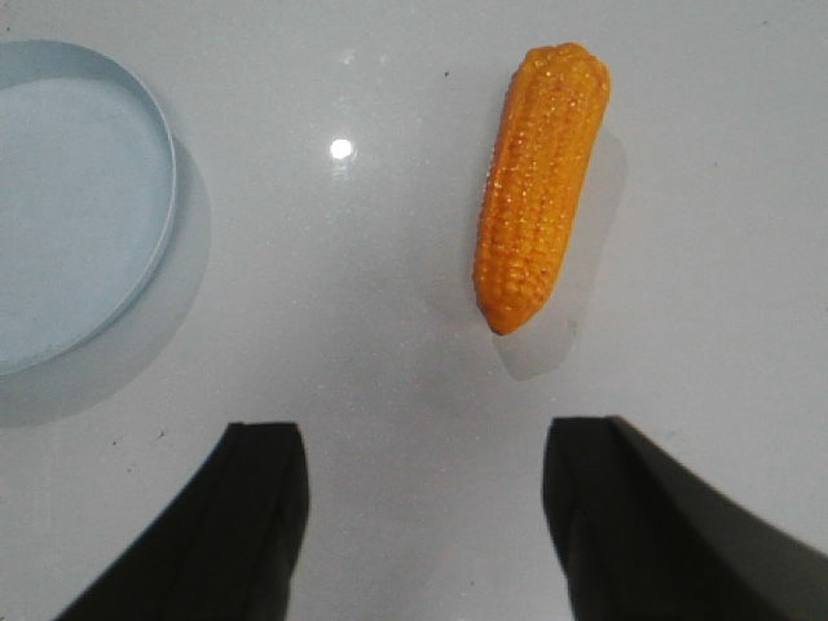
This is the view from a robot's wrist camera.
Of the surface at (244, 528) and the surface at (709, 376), the surface at (244, 528) is higher.
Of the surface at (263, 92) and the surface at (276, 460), the surface at (276, 460) is higher.
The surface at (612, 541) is 0.20 metres above the table.
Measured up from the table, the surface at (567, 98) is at 0.04 metres.
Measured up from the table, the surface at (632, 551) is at 0.20 metres.
